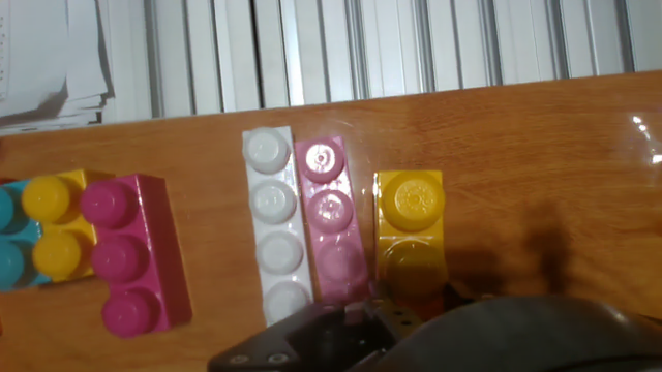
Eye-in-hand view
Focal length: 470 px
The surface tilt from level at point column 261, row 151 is 6 deg.
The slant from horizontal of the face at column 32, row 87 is 25 deg.
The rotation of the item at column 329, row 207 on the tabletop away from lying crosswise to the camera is 80 deg.
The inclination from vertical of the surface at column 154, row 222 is 4 deg.
